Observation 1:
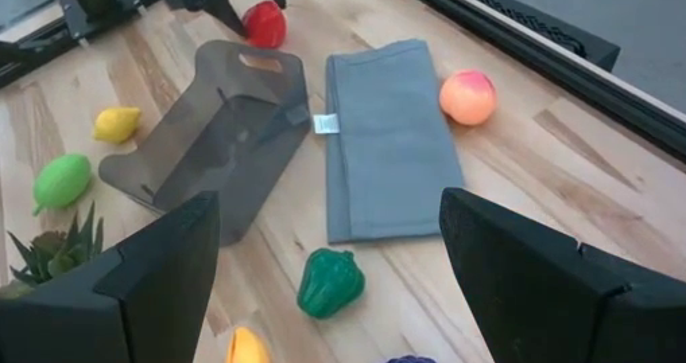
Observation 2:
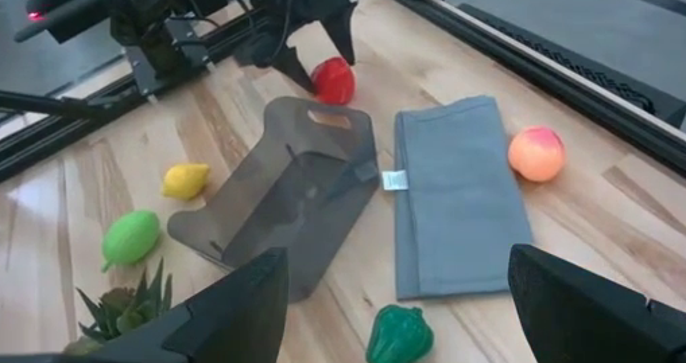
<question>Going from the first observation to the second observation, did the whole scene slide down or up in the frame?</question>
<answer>down</answer>
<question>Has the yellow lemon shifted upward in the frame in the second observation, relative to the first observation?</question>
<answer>no</answer>
